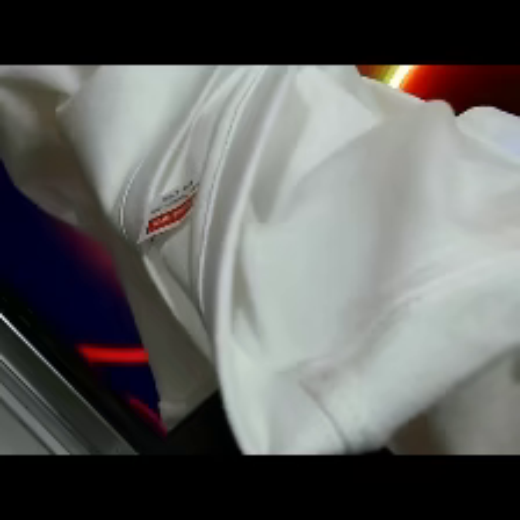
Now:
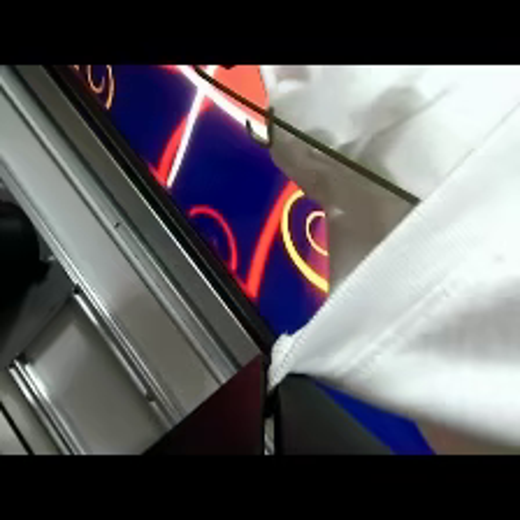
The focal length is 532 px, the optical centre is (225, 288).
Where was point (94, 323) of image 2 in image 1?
out of view
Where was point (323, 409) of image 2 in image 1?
on the gripper
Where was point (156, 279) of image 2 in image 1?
out of view
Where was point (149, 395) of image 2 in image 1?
out of view
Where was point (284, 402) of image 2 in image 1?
on the gripper
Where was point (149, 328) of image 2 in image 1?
out of view
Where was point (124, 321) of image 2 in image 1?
out of view
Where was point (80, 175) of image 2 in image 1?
out of view
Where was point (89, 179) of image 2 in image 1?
out of view
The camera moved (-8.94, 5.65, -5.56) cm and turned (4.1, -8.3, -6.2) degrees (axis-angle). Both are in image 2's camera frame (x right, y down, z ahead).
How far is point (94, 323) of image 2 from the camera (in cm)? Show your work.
Match in image 1: out of view, so can't triangulate
Estimated depth ≈ 52.5 cm
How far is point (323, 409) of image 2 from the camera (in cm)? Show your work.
Match in image 1: it moves with the camera, so can't triangulate
Estimated depth ≈ 12.2 cm
